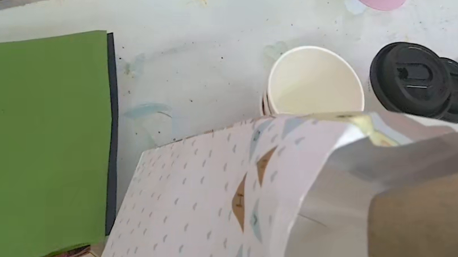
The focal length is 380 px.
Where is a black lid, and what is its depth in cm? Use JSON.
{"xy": [408, 75], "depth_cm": 38.9}
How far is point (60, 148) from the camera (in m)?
0.357
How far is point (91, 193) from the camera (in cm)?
33.7
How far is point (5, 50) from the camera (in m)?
0.385
